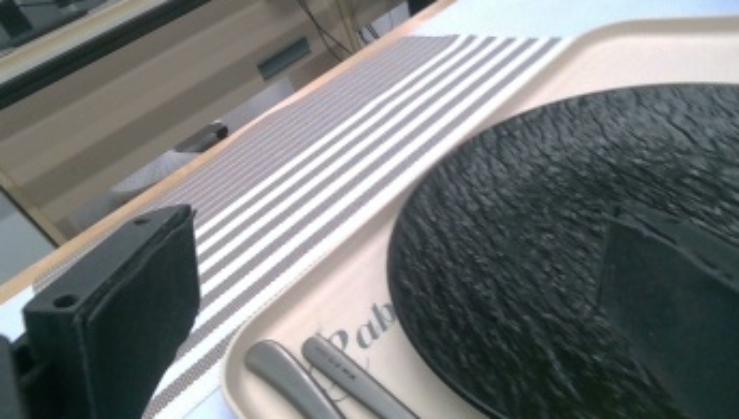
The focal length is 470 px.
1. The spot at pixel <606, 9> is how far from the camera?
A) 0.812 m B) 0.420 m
B)
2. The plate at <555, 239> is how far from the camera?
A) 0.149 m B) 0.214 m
B)
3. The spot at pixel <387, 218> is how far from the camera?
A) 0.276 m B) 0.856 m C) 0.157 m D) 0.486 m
A)
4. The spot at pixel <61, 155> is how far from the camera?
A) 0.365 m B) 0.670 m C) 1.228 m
C)
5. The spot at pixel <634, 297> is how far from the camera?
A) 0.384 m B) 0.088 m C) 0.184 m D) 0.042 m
B)
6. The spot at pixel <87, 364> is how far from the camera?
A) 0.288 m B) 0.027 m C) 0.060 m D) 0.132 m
C)
